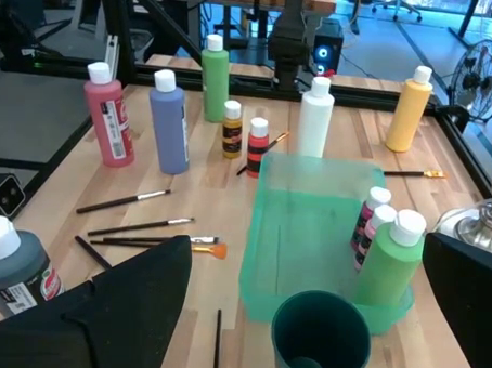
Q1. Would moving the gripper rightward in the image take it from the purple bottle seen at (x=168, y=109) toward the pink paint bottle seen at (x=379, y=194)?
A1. yes

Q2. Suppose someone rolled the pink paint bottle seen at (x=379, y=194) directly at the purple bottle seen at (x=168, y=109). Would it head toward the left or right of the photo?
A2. left

